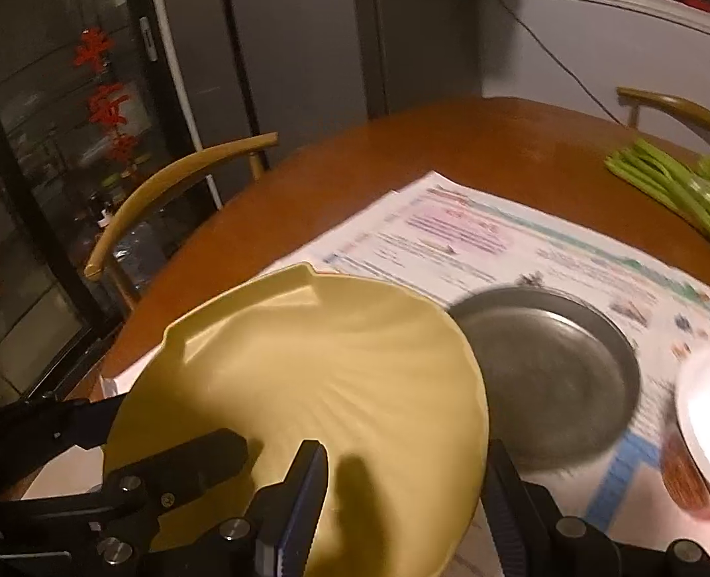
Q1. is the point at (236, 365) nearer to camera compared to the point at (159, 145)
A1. Yes.

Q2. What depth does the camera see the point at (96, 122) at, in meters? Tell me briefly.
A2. In camera coordinates, the point at (96, 122) has a depth of 1.3 metres.

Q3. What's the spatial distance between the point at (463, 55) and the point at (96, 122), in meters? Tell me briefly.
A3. Measured point to point, the point at (463, 55) and the point at (96, 122) are 1.4 metres apart.

